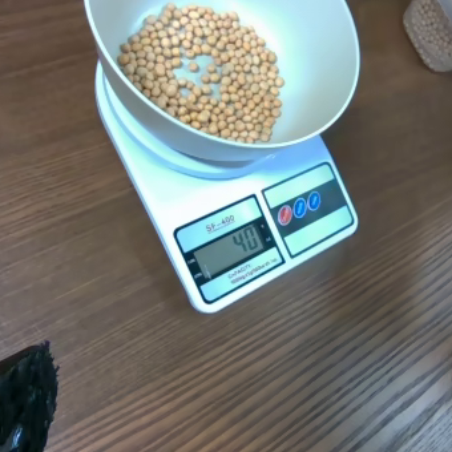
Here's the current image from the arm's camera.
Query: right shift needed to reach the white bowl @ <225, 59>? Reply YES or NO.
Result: NO
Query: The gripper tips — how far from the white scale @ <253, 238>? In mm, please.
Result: around 214 mm
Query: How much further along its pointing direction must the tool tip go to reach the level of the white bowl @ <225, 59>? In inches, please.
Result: around 10.0 in
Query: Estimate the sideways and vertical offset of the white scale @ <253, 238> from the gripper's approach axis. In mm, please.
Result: 8 mm to the left; 76 mm down
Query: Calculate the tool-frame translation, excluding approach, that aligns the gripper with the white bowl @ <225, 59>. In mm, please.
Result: 28 mm to the left; 40 mm up
